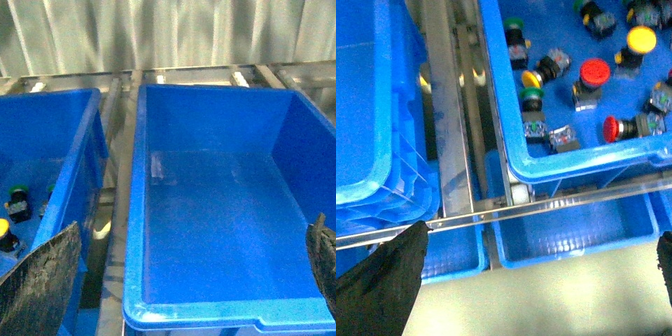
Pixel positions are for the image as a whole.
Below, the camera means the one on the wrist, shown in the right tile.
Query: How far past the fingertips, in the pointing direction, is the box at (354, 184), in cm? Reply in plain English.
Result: Still 9.4 cm.
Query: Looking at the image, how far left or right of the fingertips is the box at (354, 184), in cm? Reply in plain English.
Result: Probably 12.6 cm to the left.
